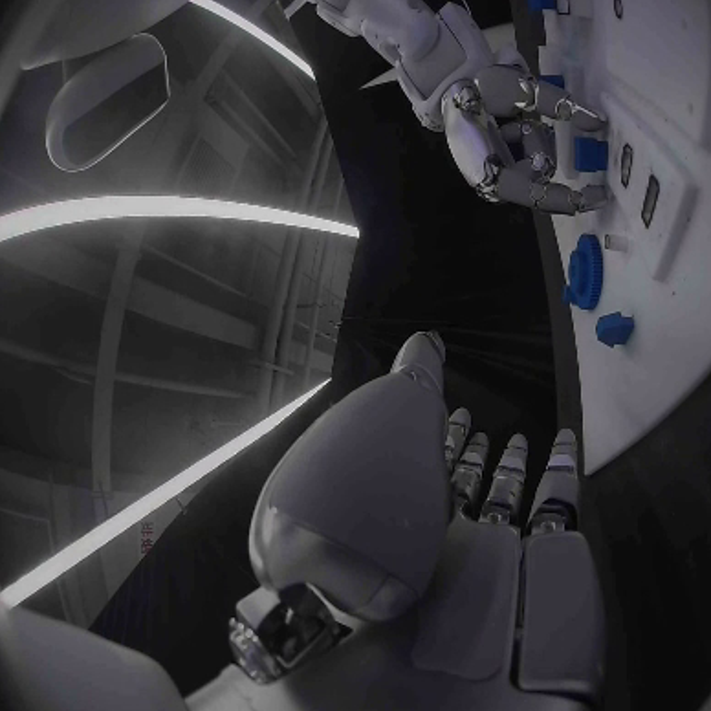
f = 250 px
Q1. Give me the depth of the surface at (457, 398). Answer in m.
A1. Around 0.942 m.

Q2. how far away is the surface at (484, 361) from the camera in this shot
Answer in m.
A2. I'd say 0.949 m.

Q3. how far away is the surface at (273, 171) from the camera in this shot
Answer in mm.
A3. Maybe 2615 mm.

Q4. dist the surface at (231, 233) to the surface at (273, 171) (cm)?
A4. My estimate is 89.9 cm.

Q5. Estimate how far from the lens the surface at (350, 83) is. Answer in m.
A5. That's 1.095 m.

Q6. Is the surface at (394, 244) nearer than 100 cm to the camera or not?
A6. No

